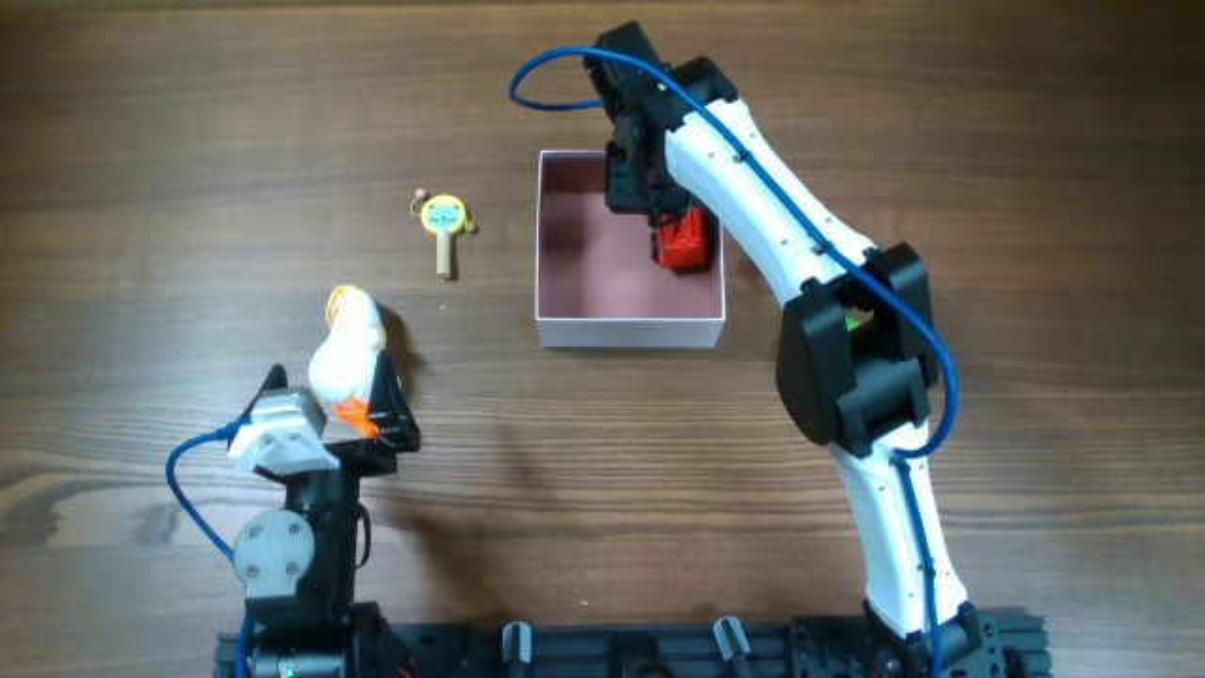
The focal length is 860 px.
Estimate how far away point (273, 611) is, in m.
0.578
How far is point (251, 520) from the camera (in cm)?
59.7
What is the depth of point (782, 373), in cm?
60.3
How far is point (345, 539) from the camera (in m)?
0.675
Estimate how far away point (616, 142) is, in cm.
83.4
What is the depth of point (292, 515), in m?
0.598
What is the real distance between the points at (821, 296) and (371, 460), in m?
0.383
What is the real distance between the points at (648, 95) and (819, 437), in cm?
28.2
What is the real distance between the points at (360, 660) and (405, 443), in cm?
17.5
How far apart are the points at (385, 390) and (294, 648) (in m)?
0.205
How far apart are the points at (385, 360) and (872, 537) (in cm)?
42.0
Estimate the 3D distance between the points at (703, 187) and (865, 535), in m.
0.295
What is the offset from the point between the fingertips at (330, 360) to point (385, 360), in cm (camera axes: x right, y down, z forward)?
5.2, 0.0, -1.7
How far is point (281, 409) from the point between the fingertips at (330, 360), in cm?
6.1
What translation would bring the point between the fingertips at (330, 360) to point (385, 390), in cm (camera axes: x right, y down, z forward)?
6.0, 2.3, -4.9
